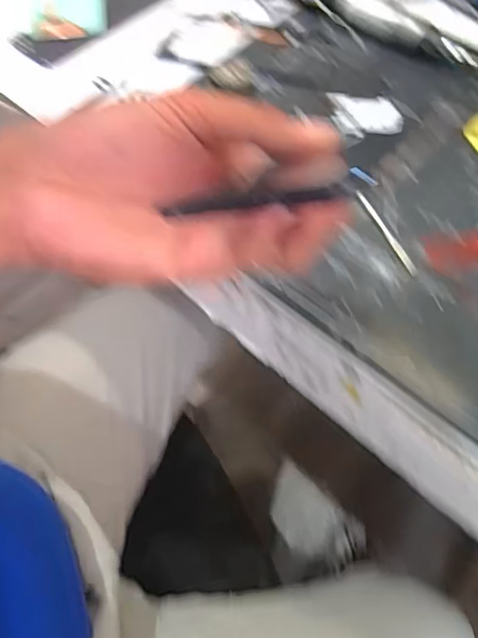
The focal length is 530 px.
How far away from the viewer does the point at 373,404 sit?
0.354 metres

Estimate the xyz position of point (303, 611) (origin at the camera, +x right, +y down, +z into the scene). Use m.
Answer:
(0.060, 0.246, 0.504)

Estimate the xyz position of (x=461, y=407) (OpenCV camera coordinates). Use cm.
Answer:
(13.6, 5.2, 32.4)

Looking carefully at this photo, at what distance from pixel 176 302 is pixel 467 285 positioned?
0.360 meters

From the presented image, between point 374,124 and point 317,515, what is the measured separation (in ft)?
2.732

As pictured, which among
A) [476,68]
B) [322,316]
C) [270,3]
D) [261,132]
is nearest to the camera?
[261,132]

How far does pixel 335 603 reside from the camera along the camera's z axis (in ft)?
1.660

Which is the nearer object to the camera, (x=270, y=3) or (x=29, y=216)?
(x=29, y=216)

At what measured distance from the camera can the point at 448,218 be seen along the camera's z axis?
0.381 meters

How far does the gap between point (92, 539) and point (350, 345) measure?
0.240 m

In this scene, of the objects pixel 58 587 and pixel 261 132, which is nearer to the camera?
pixel 261 132

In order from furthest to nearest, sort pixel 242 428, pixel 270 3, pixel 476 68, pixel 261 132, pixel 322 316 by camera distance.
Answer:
pixel 242 428 > pixel 270 3 > pixel 476 68 > pixel 322 316 > pixel 261 132

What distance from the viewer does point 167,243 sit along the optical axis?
0.724 ft

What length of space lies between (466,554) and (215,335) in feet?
2.169

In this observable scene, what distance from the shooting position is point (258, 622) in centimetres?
50.3

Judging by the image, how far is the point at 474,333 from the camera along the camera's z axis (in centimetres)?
34.3

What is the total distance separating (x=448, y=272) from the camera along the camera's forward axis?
36.4 centimetres

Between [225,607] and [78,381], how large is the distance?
24.3cm

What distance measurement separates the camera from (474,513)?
14.86 inches

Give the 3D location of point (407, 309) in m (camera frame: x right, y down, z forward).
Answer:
(0.115, -0.007, 0.354)

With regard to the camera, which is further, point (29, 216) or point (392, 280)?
point (392, 280)

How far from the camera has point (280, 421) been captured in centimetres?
114.0

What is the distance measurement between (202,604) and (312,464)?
2.048ft
